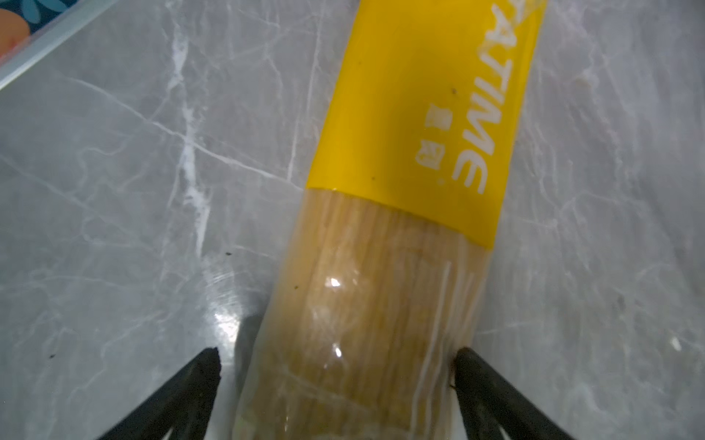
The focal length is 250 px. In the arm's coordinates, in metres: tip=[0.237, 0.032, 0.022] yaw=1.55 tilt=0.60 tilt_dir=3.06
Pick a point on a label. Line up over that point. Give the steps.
Label: pixel (417, 136)
Spot straight below the gripper: (336, 364)
Error right in the picture ≈ 0.027 m
Error up in the picture ≈ 0.078 m
Picture right, in the arm's axes = (cos(yaw), sin(yaw)) = (cos(1.55), sin(1.55)) = (0.021, 1.000)
Picture up, in the arm's axes = (-sin(yaw), cos(yaw)) = (-1.000, 0.021)
Move = error right * picture right + error up * picture up = 0.027 * (0.021, 1.000) + 0.078 * (-1.000, 0.021) = (-0.077, 0.029) m
Goal = tip + move = (0.237, 0.032) + (-0.077, 0.029) = (0.160, 0.061) m
Length of the move = sqrt((-0.077)^2 + 0.029^2) = 0.082 m
Lined up before the move (within 0.02 m)? 0.082 >= 0.02, so no
